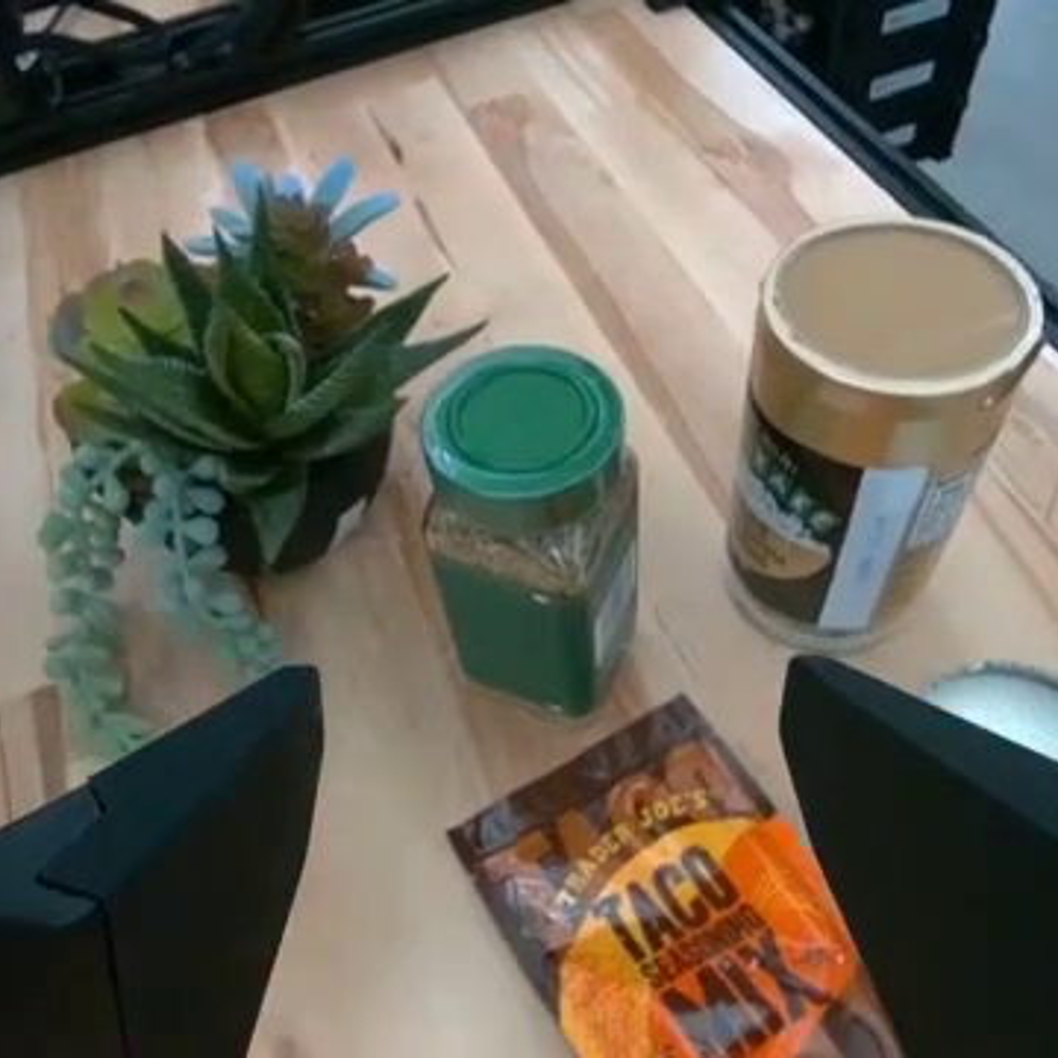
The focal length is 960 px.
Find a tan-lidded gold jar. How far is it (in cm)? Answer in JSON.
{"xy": [883, 427], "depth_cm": 20.3}
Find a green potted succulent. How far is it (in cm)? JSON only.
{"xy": [221, 398], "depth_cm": 25.1}
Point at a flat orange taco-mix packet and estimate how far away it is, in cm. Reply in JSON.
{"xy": [689, 912], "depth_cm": 23.9}
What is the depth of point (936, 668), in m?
0.27
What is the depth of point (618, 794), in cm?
26.1
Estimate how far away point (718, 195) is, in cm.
41.2
